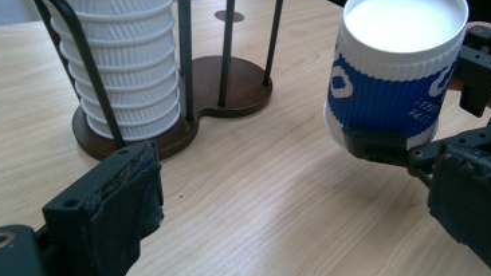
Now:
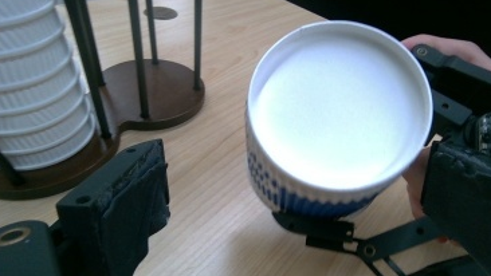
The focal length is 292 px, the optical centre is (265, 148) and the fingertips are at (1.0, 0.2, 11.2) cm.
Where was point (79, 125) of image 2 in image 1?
[171, 106]
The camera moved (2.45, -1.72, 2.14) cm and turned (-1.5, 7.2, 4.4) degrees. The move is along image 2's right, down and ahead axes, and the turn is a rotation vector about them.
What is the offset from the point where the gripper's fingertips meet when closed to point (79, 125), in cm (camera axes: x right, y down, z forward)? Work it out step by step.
Same point in image 1: (171, 106)
Lens distortion: small
Corrected for the turn = (171, 106) rotated by (1.5, -7.2, -4.4) degrees = (125, 105)
Shift in x = 125 - 79 = 46 px
Pixels from centre = 125 - 265 = -140 px
Depth = (focal length * move right - pixels from centre * move ahead) / shift = (292 * 2.45 - (-140) * 2.14) / 46 = (715.4 - (-299.6)) / 46 = 1015 / 46 = 22.1 cm
Right of the camera ≈ -14.2 cm
Down from the camera ≈ -1.8 cm
Offset = (right, down, depth) - fingertips = (-14.2, -1.8, 22.1) - (1.0, 0.2, 11.2) = (-15.2, -2.0, 10.9) cm
Is that point where the fingertips would close? no
